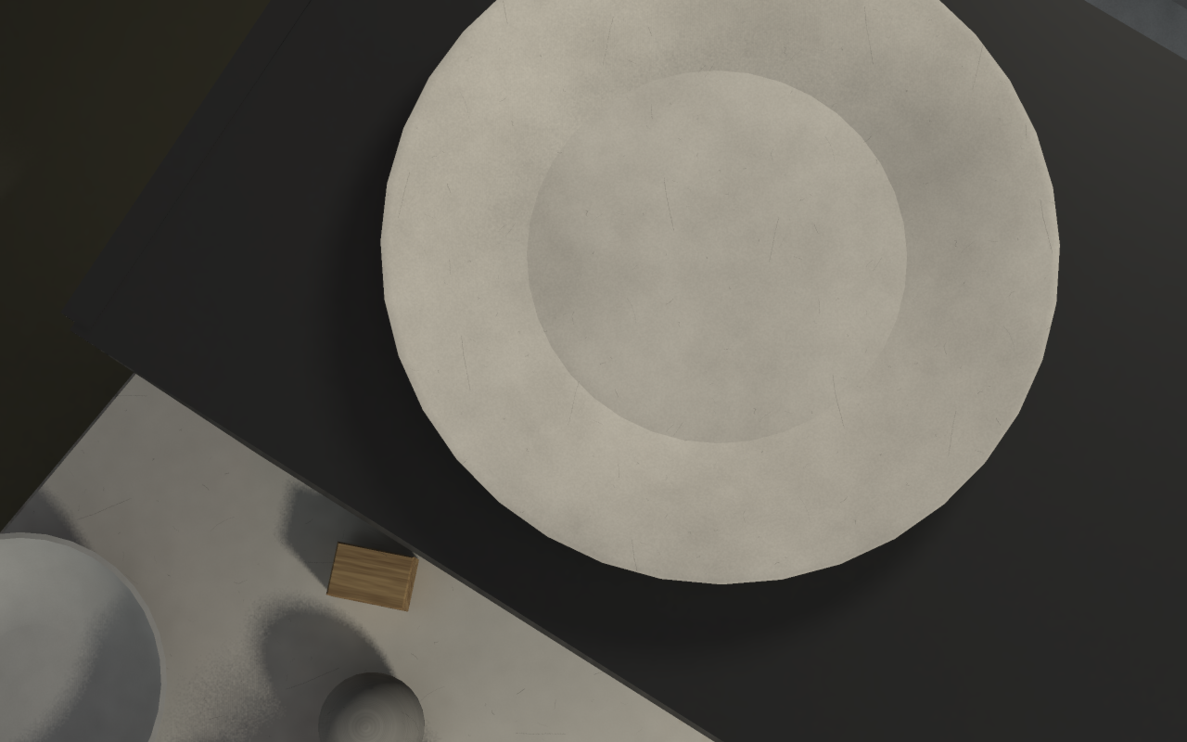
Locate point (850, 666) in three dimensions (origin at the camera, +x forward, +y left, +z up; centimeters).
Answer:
(70.4, -9.0, -10.3)

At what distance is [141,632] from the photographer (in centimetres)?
108.9

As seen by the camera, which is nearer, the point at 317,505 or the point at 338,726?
the point at 338,726

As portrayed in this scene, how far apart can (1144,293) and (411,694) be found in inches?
19.71

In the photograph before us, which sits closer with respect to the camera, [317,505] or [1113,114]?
[1113,114]

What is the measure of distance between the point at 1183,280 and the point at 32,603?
26.37 inches

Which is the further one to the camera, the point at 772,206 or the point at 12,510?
the point at 12,510

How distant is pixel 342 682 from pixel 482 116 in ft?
1.479

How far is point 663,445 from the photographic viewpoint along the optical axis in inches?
27.94

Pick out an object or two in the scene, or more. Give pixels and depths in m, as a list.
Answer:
- block [372, 576]: 1.087 m
- ball [371, 711]: 1.052 m

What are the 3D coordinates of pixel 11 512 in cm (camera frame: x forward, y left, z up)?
(170.5, 49.3, -12.0)

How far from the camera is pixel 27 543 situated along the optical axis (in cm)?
108.6

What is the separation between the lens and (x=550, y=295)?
71.9 cm

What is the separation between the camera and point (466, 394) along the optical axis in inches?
27.58

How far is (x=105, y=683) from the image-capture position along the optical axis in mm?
1105

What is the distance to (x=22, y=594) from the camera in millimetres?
1109

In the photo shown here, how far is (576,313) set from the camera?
0.718 meters

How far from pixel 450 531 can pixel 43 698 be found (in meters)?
0.483
